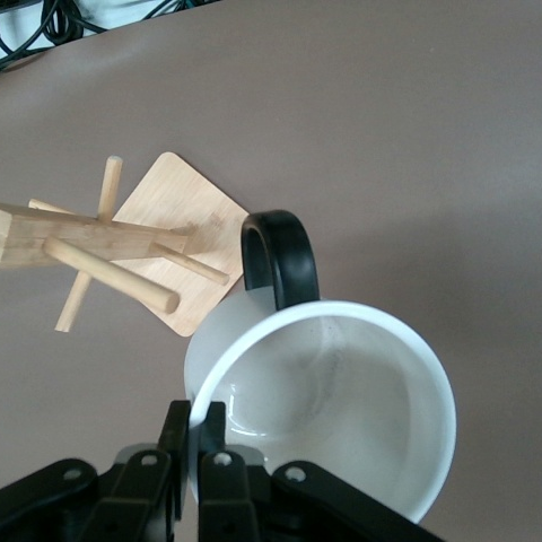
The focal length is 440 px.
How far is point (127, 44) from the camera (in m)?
0.52
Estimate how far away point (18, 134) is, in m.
0.54
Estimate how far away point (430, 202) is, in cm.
47.7
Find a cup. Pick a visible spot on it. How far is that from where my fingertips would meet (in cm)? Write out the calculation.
Where the fingertips would meet: pixel (196, 441), depth ≈ 16.4 cm
Cup: pixel (331, 384), depth ≈ 22.4 cm
Ahead = object depth − fingertip depth = 22.4 − 16.4 = 6.0 cm
Right of the fingertips ≈ 6.5 cm
Down from the fingertips ≈ -0.7 cm
Straight-line distance = √(ahead² + right² + down²) = √(6.0² + 6.5² + (-0.7)²) = 8.9 cm
